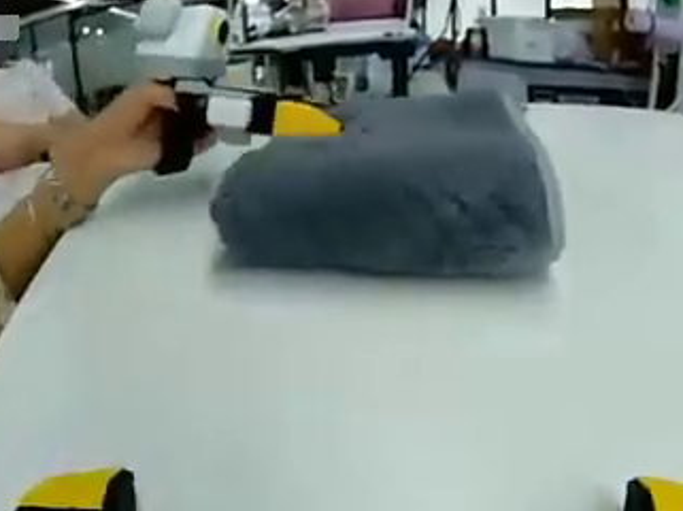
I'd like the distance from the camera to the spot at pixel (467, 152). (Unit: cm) 20.8
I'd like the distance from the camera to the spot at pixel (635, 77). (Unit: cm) 200.6
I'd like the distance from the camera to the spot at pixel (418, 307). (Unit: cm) 21.2
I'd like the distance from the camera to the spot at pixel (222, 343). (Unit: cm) 19.5
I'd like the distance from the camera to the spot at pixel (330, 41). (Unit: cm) 68.4
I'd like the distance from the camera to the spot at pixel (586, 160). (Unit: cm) 42.8
